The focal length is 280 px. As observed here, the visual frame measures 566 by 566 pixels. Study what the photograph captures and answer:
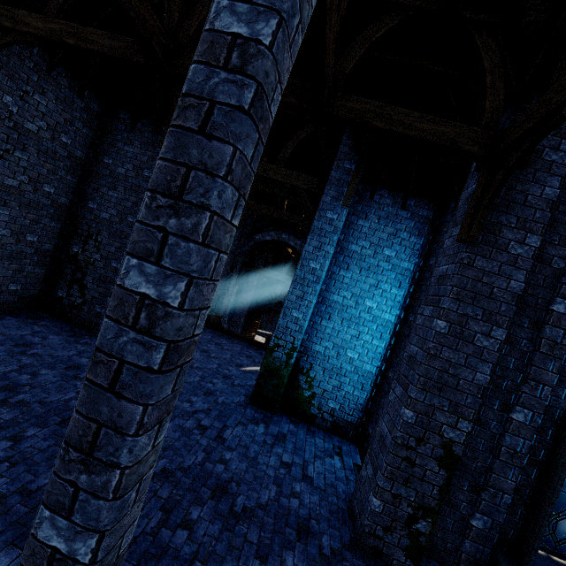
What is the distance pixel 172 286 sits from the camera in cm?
167

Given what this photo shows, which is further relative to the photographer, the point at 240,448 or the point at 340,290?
the point at 340,290

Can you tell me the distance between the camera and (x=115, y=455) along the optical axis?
1.69 meters

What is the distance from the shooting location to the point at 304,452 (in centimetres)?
682

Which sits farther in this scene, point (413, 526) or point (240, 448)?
point (240, 448)

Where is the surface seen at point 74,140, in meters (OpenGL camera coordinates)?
(-6.39, 4.38, -8.68)

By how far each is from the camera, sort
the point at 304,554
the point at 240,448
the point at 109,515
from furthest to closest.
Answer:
the point at 240,448, the point at 304,554, the point at 109,515

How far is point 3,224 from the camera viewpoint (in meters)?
7.64

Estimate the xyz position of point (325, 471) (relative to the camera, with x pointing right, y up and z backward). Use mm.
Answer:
(942, -4235, -6348)

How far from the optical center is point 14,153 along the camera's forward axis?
7328 millimetres

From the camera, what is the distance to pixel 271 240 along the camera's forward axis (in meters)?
17.7

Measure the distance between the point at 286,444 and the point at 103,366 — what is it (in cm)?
629

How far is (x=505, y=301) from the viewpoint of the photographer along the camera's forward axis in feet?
14.6

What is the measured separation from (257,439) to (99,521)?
548 centimetres

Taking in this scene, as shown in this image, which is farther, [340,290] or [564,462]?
[340,290]

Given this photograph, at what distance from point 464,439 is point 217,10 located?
5924mm

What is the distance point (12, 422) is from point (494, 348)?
792cm

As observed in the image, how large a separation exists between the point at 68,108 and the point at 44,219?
3.33 metres

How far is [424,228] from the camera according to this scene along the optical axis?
26.1 feet

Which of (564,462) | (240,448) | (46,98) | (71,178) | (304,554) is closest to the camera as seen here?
(304,554)

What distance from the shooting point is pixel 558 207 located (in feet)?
15.9

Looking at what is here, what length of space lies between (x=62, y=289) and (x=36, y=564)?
972cm

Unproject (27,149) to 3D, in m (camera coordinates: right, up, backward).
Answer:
(-6.84, 3.57, -7.58)
